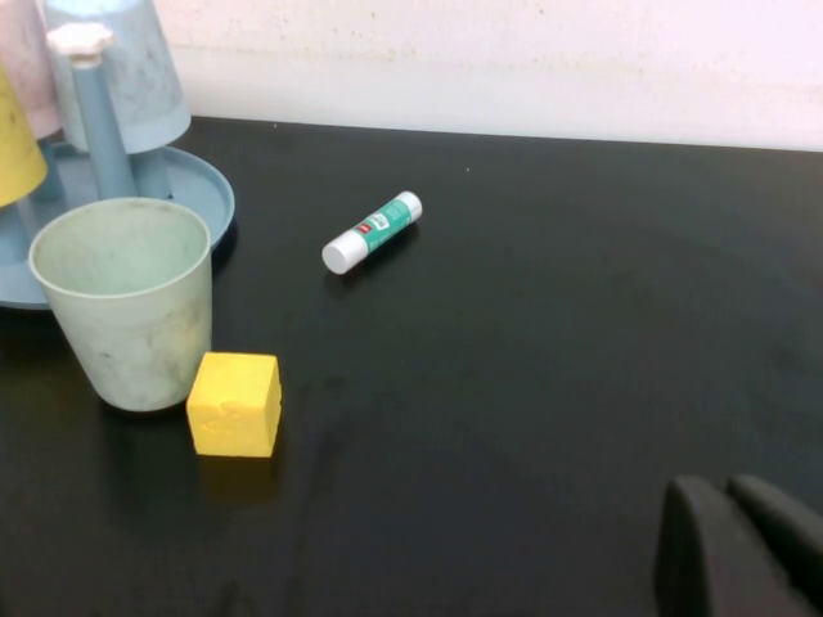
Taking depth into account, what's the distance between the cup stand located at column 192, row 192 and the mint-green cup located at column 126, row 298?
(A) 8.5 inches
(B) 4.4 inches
A
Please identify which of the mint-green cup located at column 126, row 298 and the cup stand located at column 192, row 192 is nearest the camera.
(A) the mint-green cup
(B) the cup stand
A
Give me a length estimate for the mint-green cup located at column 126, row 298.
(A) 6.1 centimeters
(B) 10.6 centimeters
B
